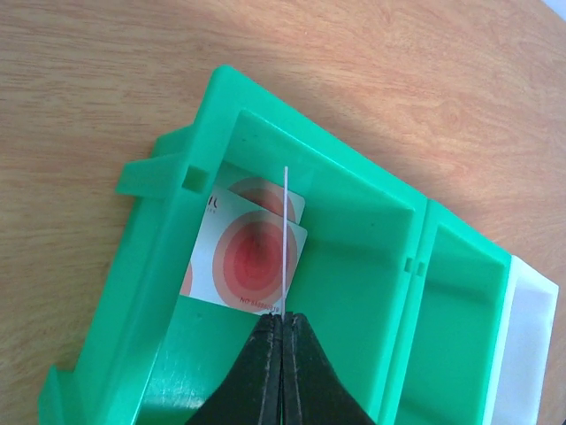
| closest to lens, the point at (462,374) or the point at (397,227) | point at (397,227) |
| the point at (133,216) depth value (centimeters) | 15.2 |
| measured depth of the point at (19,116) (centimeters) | 13.3 |
